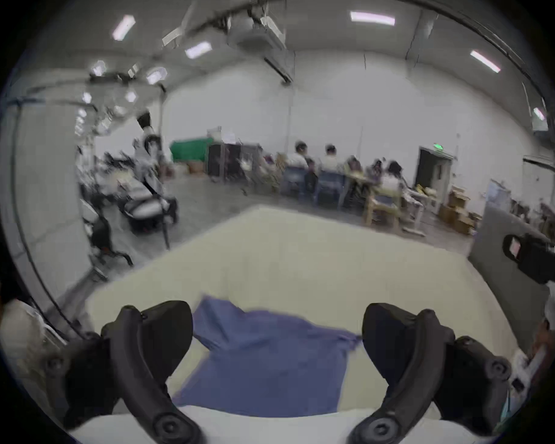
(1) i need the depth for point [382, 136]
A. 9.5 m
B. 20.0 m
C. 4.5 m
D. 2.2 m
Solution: C. 4.5 m
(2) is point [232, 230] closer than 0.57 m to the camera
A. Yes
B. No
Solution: B. No
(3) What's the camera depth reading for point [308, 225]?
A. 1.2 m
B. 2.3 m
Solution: A. 1.2 m
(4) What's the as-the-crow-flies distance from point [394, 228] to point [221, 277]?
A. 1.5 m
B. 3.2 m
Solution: B. 3.2 m
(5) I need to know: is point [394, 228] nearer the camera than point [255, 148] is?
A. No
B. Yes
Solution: B. Yes
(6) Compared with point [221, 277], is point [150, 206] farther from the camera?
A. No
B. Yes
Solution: B. Yes
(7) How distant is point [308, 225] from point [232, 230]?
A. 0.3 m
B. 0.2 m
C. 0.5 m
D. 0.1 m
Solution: C. 0.5 m
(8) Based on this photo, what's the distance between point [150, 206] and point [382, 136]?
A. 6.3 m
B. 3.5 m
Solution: A. 6.3 m
